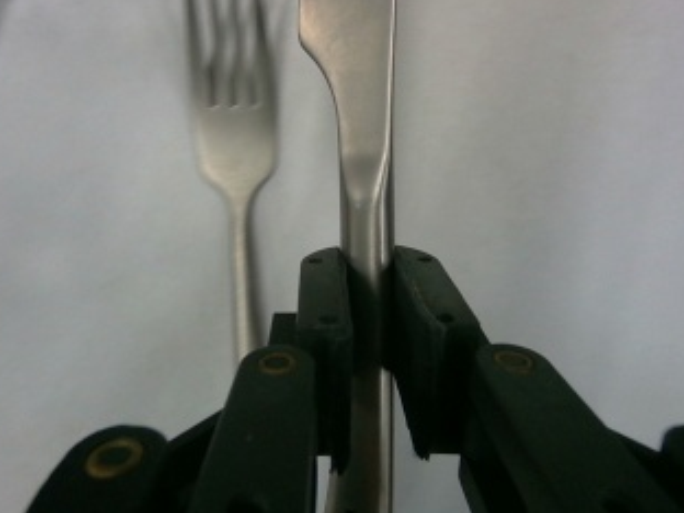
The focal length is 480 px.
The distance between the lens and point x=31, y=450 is 13.0 cm.
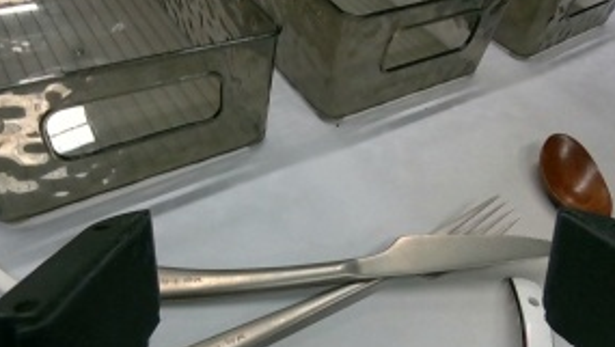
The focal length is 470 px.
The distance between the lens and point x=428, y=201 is 27.7 cm.
